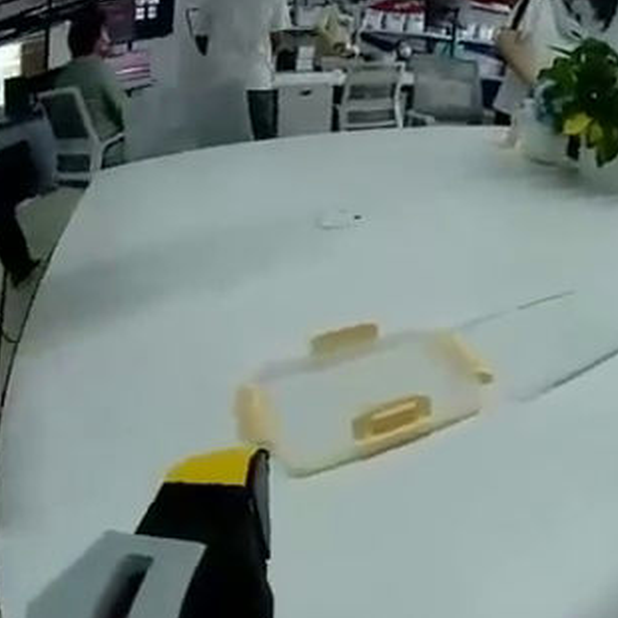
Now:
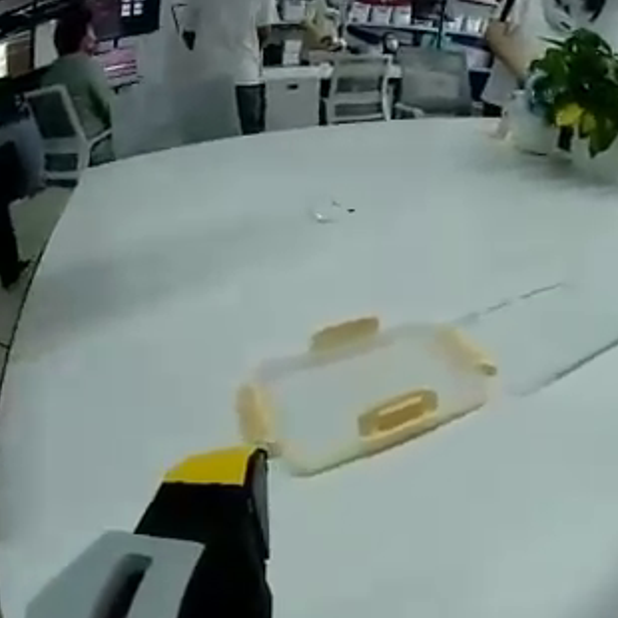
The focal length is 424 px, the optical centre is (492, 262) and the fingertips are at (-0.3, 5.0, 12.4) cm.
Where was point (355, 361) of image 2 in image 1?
[354, 365]
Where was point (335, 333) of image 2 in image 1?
[335, 338]
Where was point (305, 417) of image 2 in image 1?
[301, 420]
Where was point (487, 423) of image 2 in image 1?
[485, 429]
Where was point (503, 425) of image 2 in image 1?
[501, 431]
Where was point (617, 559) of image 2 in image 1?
[610, 567]
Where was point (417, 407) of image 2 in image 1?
[411, 413]
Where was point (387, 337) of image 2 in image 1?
[386, 343]
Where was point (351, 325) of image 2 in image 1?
[351, 331]
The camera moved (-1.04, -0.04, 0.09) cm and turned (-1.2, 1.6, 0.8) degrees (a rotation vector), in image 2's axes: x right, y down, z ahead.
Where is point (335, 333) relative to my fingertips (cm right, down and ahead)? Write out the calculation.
Match in image 1: (335, 338)
Lens distortion: too large to triangulate
Depth: about 32.6 cm
Right of the camera: about -12.7 cm
Down from the camera: about 5.9 cm
Offset = (right, down, depth) - fingertips = (-12.7, 5.9, 32.6) - (-0.3, 5.0, 12.4) = (-12.4, 0.9, 20.2) cm
Between the fingers? no
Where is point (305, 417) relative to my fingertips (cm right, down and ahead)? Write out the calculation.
Match in image 1: (301, 420)
Lens distortion: large, but it mostly cancels out here
Without the rotation = (301, 420) rotated by (1.2, -1.6, -0.8) degrees = (290, 415)
Disparity in x = 290 - 305 = -15 px
Pixels from centre = 290 - 492 = -202 px
Depth = (focal length * move right - pixels from centre * move ahead) / disparity = (424 * (-1.04) - (-202) * 0.09) / (-15) = (-440.96 - (-18.18)) / (-15) = -422.78 / (-15) = 28.2 cm
Right of the camera: about -14.1 cm
Down from the camera: about 11.7 cm
Offset = (right, down, depth) - fingertips = (-14.1, 11.7, 28.2) - (-0.3, 5.0, 12.4) = (-13.8, 6.7, 15.8) cm
Between the fingers? no
